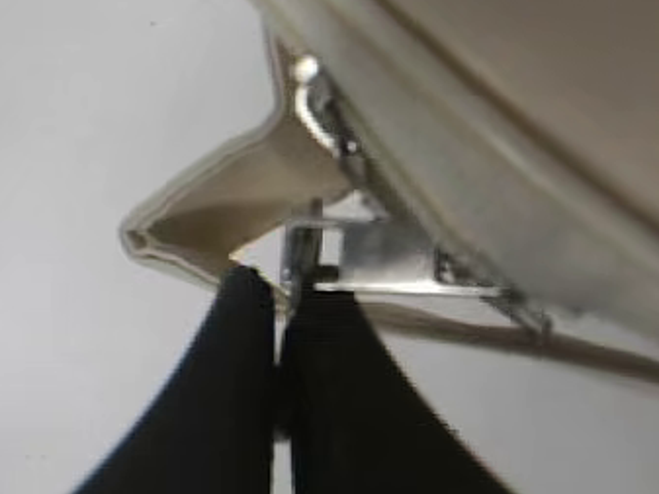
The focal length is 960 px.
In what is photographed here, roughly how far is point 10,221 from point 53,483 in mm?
70

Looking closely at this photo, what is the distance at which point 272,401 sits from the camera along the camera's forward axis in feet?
0.338

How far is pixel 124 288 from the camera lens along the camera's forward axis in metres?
0.243

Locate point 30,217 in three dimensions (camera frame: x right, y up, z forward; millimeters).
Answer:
(-81, 8, 258)

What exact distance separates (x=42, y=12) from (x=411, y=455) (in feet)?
0.716

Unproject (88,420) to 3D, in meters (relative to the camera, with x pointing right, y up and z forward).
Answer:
(-0.060, -0.043, 0.244)

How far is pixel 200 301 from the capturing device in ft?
0.773

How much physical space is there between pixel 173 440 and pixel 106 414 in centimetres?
16.7

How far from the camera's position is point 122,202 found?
24.8 cm

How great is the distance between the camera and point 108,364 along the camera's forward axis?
24.2 cm

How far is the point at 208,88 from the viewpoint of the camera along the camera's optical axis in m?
0.240

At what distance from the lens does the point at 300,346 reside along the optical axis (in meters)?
0.102

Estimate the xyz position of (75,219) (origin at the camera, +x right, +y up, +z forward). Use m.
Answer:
(-0.067, 0.007, 0.252)

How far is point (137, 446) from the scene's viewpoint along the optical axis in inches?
3.24

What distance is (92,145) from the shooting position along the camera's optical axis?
25.3 cm

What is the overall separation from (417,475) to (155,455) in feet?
0.070
